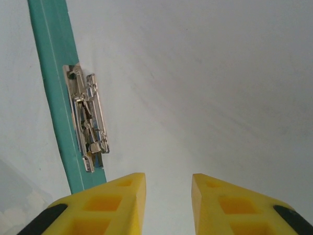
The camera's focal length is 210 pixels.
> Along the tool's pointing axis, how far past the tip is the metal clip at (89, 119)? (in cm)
9 centimeters
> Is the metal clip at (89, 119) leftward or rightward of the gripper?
Left
